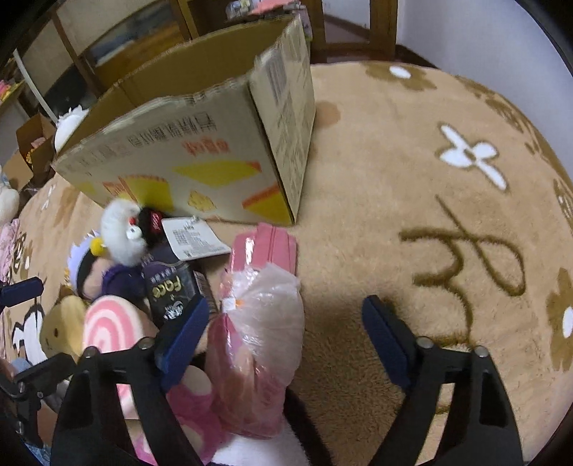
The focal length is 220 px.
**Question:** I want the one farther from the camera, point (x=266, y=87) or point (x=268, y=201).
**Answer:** Point (x=268, y=201)

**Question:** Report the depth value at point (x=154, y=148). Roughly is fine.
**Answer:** Approximately 10 centimetres

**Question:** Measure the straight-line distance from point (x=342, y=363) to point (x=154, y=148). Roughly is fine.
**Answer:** Approximately 16 centimetres

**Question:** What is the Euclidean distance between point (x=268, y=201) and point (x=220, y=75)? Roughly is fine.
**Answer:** Approximately 16 centimetres

